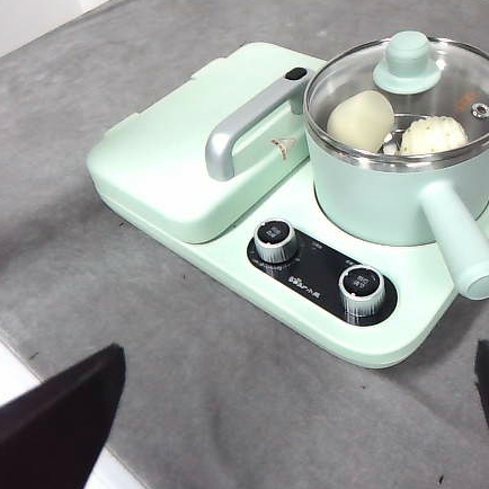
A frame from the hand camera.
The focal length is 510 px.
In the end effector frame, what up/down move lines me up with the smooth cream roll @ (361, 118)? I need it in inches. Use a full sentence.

In the gripper's frame, the smooth cream roll @ (361, 118) sits relative to its pointing line, up or down, at 0.5 inches up.

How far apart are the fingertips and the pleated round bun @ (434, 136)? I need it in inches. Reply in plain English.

Distance from the fingertips to the pleated round bun @ (434, 136): 11.9 inches.

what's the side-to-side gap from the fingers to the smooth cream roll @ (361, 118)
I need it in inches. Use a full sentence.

To line the gripper up with the smooth cream roll @ (361, 118), it needs to move 2.0 inches to the right.

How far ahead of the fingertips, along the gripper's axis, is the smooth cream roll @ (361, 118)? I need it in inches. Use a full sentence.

Moving straight along its axis, the tool tip reaches the level of the smooth cream roll @ (361, 118) after 12.6 inches.

